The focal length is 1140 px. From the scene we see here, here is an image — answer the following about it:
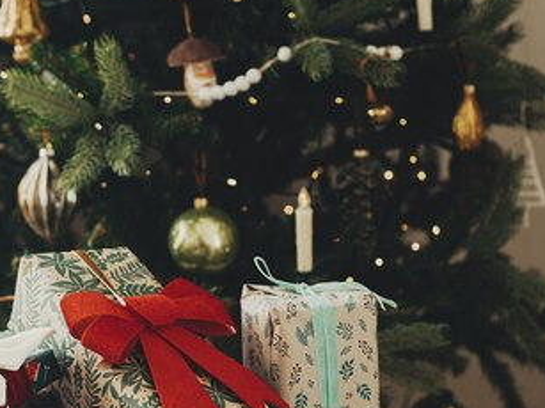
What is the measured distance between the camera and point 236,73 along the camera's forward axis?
166cm

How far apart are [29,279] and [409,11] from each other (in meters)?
0.84

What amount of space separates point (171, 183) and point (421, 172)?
39 cm

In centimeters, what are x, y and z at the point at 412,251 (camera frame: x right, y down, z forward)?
(20, 7, 169)

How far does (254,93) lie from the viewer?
1663 millimetres

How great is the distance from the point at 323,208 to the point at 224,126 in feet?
0.67

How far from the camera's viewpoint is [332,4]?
1.55 meters

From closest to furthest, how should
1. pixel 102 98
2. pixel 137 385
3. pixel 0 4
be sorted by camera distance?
pixel 137 385
pixel 102 98
pixel 0 4

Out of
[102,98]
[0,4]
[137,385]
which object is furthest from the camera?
[0,4]

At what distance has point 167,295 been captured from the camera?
1093mm

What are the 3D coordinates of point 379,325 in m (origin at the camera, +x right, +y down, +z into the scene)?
(0.15, 0.17, 1.58)

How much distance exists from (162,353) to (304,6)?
1.99 feet

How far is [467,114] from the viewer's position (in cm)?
167

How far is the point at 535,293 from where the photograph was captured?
165 centimetres

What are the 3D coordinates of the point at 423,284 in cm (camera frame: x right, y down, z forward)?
(22, 12, 167)

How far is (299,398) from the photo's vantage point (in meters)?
1.07

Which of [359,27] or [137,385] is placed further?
[359,27]

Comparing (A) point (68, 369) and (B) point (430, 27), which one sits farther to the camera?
(B) point (430, 27)

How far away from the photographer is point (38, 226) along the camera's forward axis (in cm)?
153

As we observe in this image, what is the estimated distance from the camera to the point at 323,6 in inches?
65.5

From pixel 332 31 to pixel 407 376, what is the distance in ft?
1.55

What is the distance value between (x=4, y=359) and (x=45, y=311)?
0.38 feet
